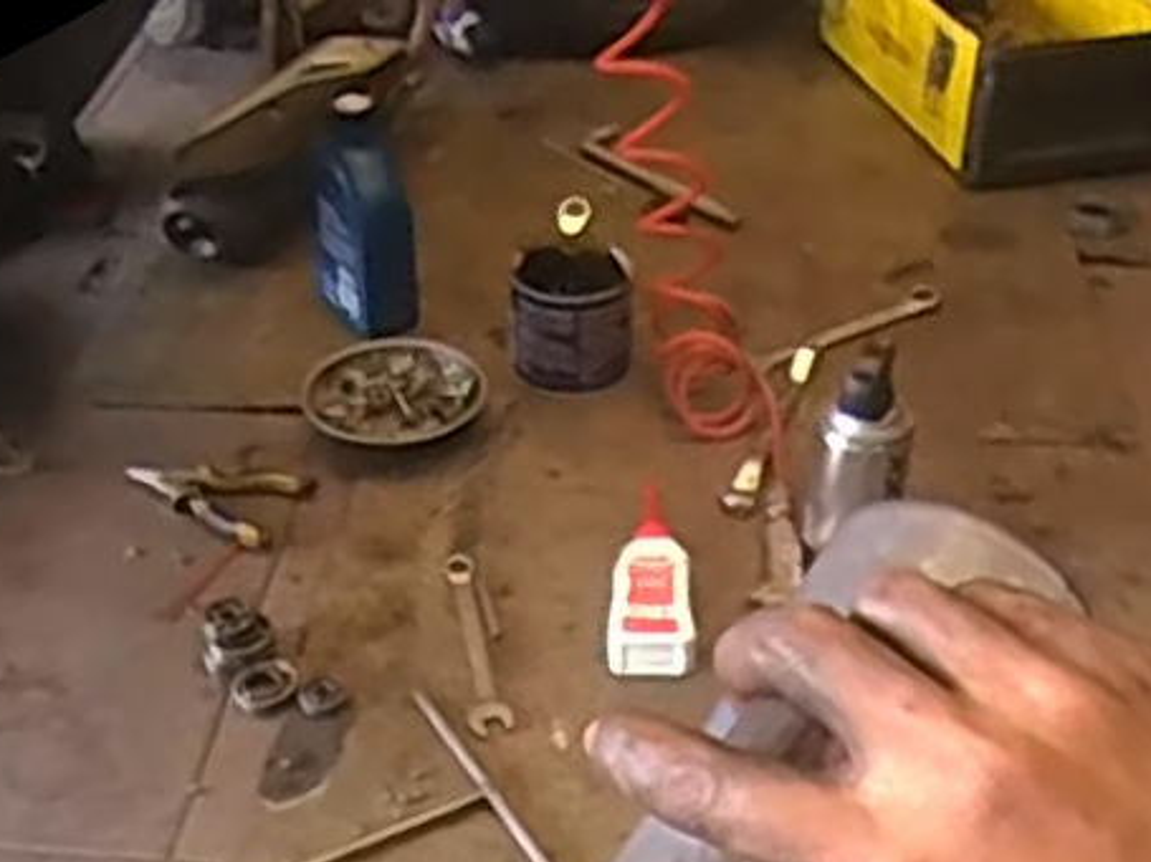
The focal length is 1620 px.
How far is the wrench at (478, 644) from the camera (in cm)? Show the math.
Edges: (455, 552), (488, 736)
Actual span parallel to the image plane ≈ 13.4 cm
Span in pixels = √((488 − 455)² + (736 − 552)²) = 187 px
Distance from the camera = focal length × actual span / span in pixels = 1620 × 13.4 / 187 = 116.1 cm
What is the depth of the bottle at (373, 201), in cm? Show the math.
Edges: (356, 91), (371, 339)
Actual span parallel to the image plane ≈ 22.5 cm
Span in pixels = √((371 − 356)² + (339 − 91)²) = 248 px
Distance from the camera = focal length × actual span / span in pixels = 1620 × 22.5 / 248 = 147.0 cm
